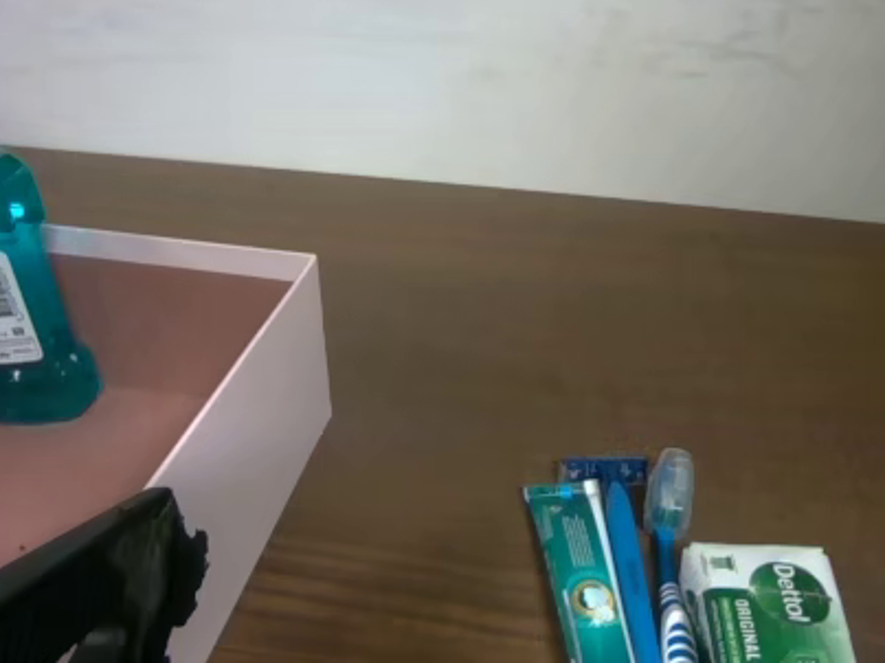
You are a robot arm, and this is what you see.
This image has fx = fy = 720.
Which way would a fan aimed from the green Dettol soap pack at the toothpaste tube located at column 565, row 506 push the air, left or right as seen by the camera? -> left
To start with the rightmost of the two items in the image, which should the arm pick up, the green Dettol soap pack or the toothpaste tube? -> the green Dettol soap pack
